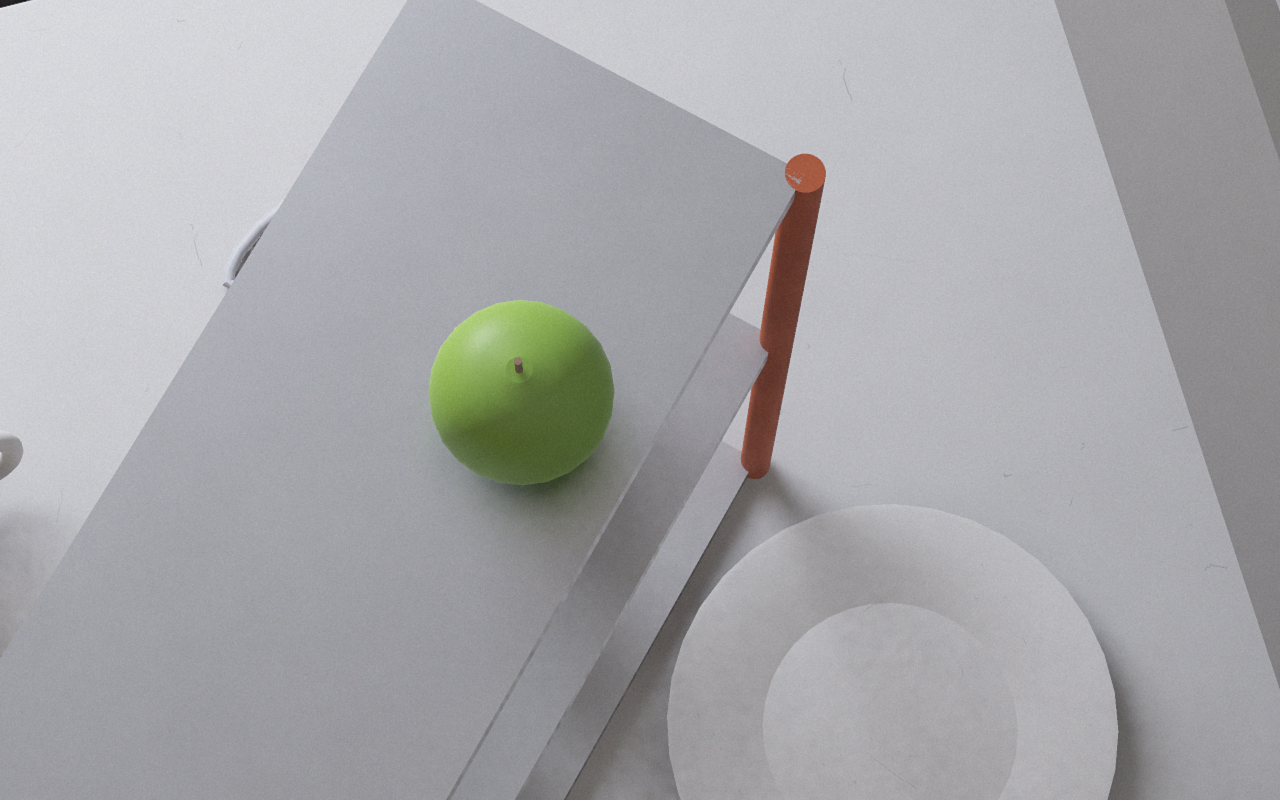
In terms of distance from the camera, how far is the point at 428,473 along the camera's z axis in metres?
1.046

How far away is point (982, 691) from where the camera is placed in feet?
4.744

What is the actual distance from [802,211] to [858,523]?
385 millimetres

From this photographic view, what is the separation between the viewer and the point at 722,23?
5.038ft

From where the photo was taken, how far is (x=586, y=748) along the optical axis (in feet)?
4.695

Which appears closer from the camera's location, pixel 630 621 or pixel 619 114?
pixel 619 114

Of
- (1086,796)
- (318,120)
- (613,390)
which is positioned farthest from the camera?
(318,120)

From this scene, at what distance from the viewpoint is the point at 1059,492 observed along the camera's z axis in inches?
58.07

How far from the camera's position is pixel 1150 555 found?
1.467 metres

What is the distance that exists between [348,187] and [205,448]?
0.338 ft

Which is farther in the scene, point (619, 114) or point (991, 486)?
point (991, 486)

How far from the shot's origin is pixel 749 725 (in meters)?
1.439

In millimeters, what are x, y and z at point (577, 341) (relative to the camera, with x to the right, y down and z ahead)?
(-20, -19, 1008)

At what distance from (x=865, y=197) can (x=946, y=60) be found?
0.082 meters

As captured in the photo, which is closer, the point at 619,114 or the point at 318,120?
the point at 619,114

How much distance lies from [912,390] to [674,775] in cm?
21.9

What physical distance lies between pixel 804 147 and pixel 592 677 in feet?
0.925

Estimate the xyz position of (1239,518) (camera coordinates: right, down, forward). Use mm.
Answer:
(277, 55, 1444)

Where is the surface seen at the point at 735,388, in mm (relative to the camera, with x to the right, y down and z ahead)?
(39, -5, 1265)

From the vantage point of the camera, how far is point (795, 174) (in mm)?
1074

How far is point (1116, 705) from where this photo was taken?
1.449 m

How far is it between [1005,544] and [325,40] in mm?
413

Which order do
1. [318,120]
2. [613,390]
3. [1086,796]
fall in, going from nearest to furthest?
[613,390]
[1086,796]
[318,120]
